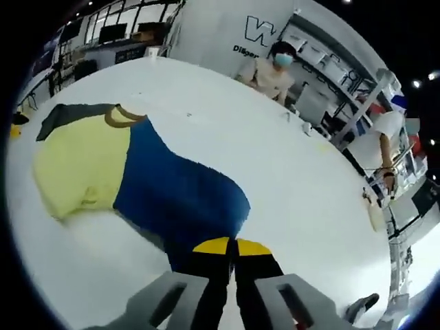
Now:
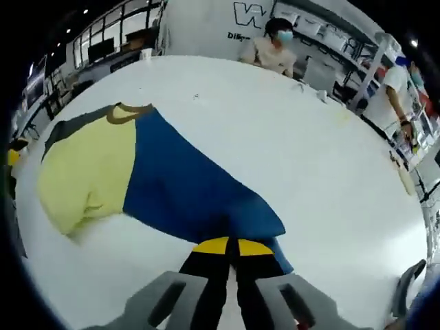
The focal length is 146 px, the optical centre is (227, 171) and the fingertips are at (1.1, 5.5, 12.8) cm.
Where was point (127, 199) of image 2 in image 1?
[118, 199]
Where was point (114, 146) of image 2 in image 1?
[109, 149]
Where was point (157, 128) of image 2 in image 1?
[149, 140]
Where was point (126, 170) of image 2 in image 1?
[118, 172]
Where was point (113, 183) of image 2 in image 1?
[106, 184]
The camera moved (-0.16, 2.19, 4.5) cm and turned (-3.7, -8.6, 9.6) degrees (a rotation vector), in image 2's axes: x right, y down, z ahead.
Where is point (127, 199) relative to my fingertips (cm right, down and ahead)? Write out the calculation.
Match in image 1: (118, 199)
Lens distortion: too large to triangulate
Depth by eye ≈ 15.0 cm
Right of the camera ≈ -12.6 cm
Down from the camera ≈ 3.5 cm
From the fingertips = (right, down, depth) - fingertips = (-12.6, 3.5, 15.0) - (1.1, 5.5, 12.8) = (-13.7, -2.0, 2.2) cm
Would the fingertips close on that exact spot? no
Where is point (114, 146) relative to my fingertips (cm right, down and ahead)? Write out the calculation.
Match in image 1: (109, 149)
Lens distortion: too large to triangulate
Depth by eye ≈ 19.4 cm
Right of the camera ≈ -19.6 cm
Down from the camera ≈ -4.3 cm
From the fingertips = (right, down, depth) - fingertips = (-19.6, -4.3, 19.4) - (1.1, 5.5, 12.8) = (-20.7, -9.8, 6.6) cm
Would the fingertips close on that exact spot? no
